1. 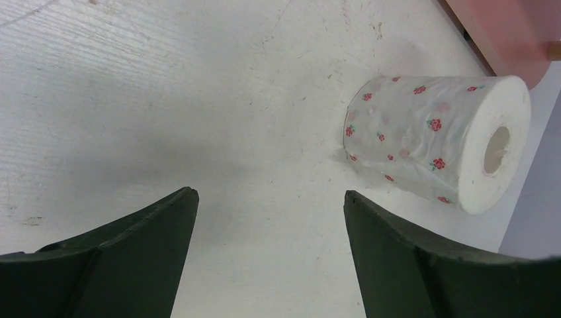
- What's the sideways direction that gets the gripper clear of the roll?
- left
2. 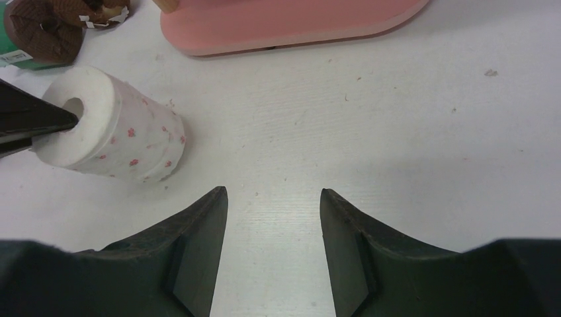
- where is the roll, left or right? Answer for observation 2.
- left
